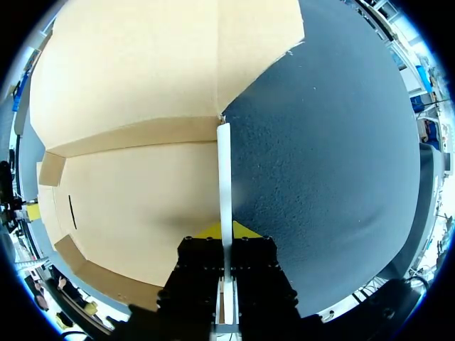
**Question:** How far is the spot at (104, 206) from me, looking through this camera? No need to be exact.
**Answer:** approximately 10 cm

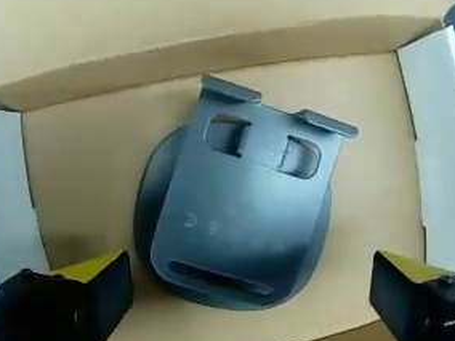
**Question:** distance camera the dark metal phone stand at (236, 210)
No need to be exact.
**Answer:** approximately 13 cm

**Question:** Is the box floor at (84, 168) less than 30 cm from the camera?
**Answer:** yes

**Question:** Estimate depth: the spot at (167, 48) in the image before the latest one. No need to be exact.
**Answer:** approximately 10 cm

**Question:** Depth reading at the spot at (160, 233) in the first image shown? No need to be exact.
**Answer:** approximately 10 cm

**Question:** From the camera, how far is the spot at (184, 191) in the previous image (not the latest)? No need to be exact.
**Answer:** approximately 10 cm

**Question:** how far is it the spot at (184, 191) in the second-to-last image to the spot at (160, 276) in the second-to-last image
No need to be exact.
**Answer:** approximately 9 cm

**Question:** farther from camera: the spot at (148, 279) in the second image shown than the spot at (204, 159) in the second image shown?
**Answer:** yes

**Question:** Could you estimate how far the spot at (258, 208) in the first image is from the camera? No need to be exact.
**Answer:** approximately 10 cm

